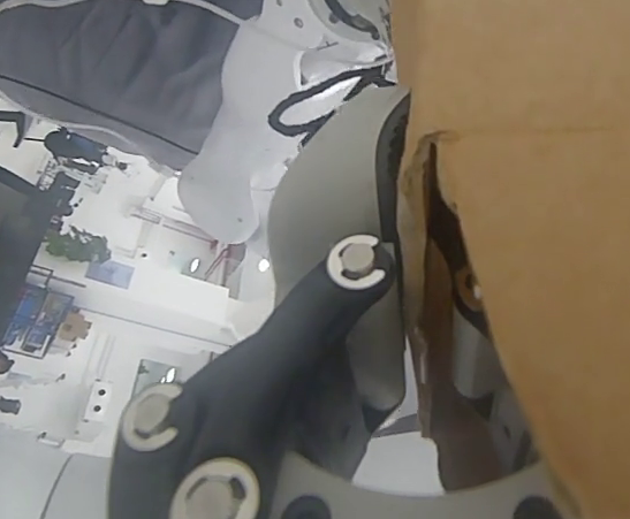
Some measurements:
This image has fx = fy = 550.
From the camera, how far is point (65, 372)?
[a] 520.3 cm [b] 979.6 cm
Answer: a
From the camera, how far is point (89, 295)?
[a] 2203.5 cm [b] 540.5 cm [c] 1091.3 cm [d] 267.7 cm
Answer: b
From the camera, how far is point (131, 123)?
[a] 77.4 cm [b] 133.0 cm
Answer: a
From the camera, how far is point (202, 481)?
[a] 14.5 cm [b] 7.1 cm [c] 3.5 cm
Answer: b
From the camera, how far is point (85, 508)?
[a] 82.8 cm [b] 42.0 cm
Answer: b
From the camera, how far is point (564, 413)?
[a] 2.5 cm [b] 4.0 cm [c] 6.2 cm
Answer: c
